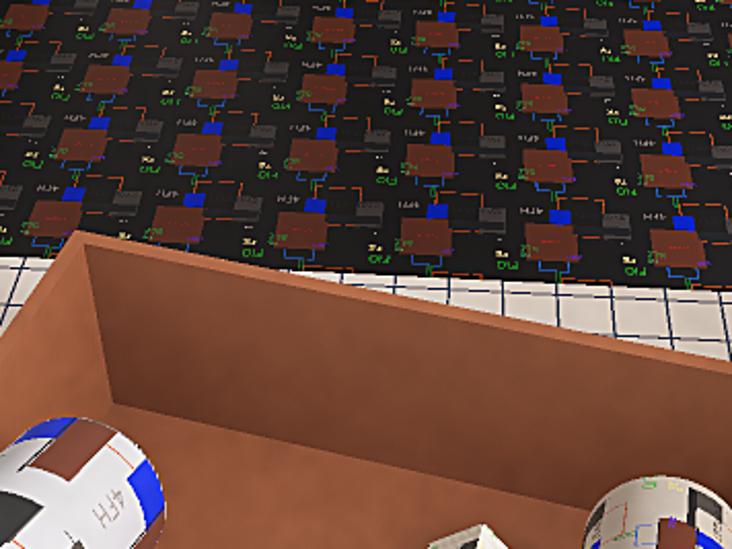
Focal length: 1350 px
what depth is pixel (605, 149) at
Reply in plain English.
Maybe 216cm.
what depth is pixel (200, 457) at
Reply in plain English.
Maybe 72cm.
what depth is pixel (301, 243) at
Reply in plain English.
Maybe 198cm.
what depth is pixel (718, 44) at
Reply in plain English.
Maybe 239cm.
